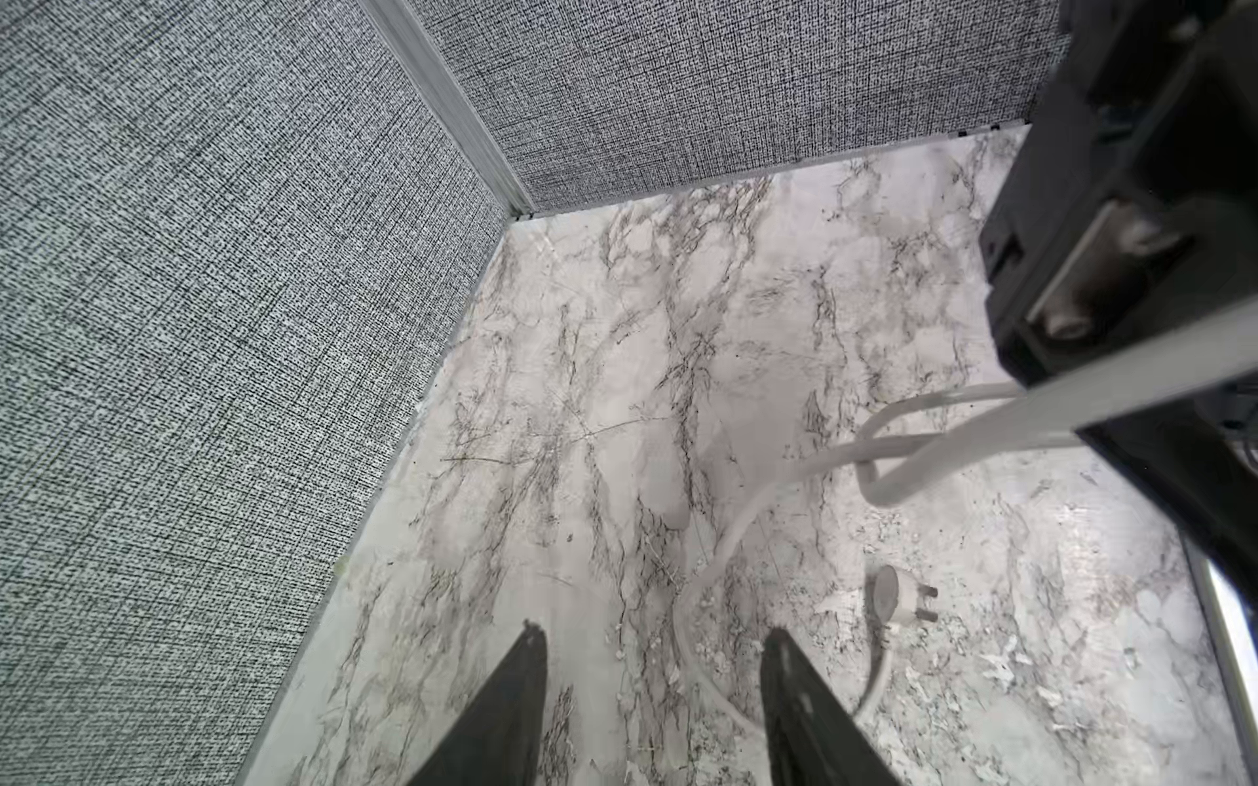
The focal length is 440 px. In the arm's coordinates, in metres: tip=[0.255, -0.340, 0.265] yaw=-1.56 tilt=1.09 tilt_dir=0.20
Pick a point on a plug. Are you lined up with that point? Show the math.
Plug: pixel (888, 592)
Where the gripper would land if lowered vertically: (774, 693)
Offset right in the picture ≈ 0.086 m
Offset up in the picture ≈ 0.054 m
Picture right, in the arm's axes = (cos(yaw), sin(yaw)) = (cos(-1.56), sin(-1.56)) = (0.011, -1.000)
Picture up, in the arm's axes = (-sin(yaw), cos(yaw)) = (1.000, 0.011)
Move = offset right * picture right + offset up * picture up = 0.086 * (0.011, -1.000) + 0.054 * (1.000, 0.011) = (0.055, -0.085) m
New position = tip + move = (0.255, -0.340) + (0.055, -0.085) = (0.310, -0.425) m
Length of the move = sqrt(0.055^2 + (-0.085)^2) = 0.101 m
Lined up (within 0.02 m)? 0.101 >= 0.02, so no
